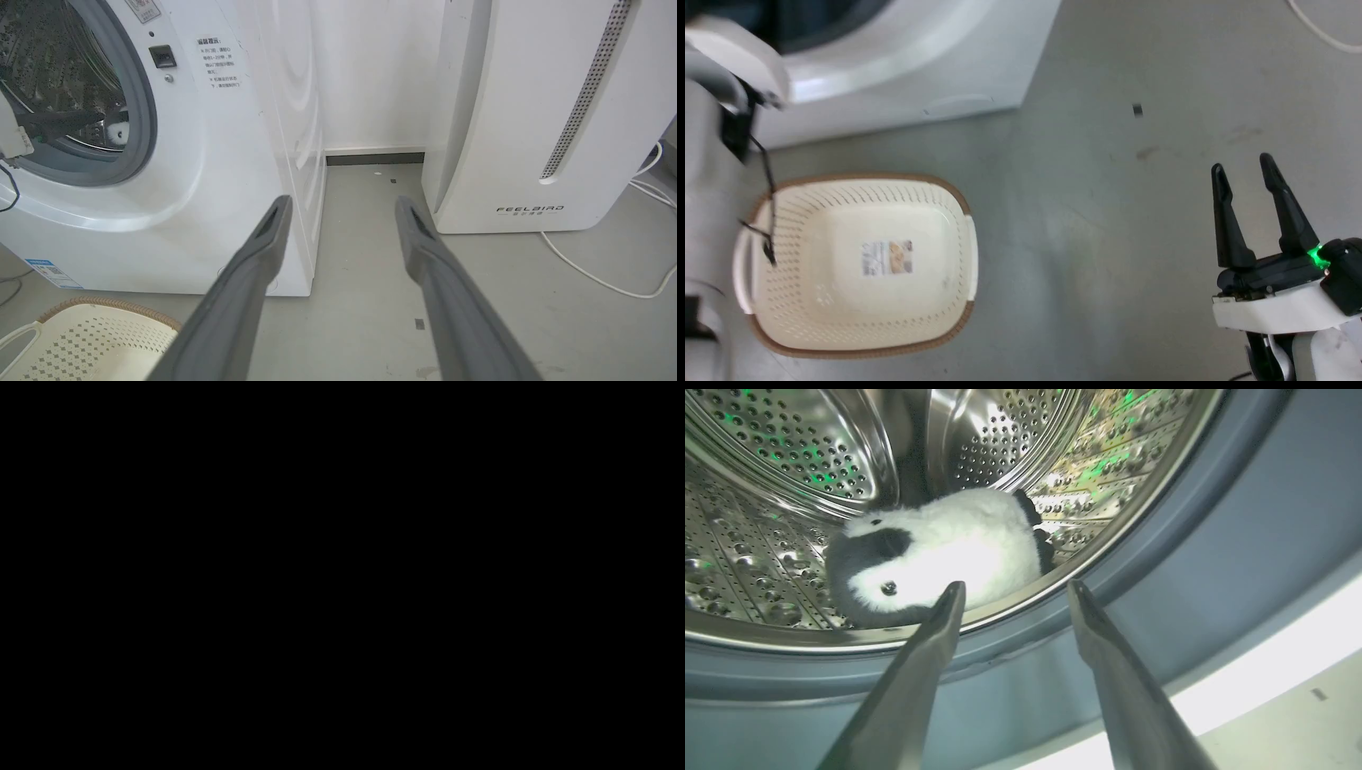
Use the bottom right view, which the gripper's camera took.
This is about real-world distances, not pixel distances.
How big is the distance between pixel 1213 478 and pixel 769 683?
0.24 metres

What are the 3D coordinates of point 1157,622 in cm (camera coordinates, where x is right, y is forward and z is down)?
(7.1, 13.5, 2.6)

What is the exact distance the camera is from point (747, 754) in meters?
0.10

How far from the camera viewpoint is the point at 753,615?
0.479ft

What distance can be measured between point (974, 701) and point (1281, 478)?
0.593 ft

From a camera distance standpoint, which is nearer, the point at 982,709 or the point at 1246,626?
the point at 1246,626

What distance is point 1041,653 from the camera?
16.0 cm

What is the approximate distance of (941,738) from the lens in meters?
0.13

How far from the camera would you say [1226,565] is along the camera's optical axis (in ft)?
0.39

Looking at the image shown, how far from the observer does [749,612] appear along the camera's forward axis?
0.14m

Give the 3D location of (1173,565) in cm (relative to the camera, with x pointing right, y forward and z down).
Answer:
(8.3, 14.0, -0.4)

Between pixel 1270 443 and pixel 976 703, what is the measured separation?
0.19 m

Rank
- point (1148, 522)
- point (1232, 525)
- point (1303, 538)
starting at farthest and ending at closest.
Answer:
1. point (1148, 522)
2. point (1232, 525)
3. point (1303, 538)

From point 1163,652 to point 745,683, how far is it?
20.4 centimetres

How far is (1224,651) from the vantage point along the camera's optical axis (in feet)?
0.36

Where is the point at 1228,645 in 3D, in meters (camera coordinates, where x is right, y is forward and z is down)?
(0.091, 0.110, 0.032)

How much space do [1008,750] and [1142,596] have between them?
0.11 meters

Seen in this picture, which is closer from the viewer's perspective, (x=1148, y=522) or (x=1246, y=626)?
(x=1246, y=626)

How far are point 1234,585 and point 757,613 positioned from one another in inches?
10.14

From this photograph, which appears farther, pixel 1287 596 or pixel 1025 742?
pixel 1025 742

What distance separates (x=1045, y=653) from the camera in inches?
6.24

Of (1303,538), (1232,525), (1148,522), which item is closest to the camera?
(1303,538)

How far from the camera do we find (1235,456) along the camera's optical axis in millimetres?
118
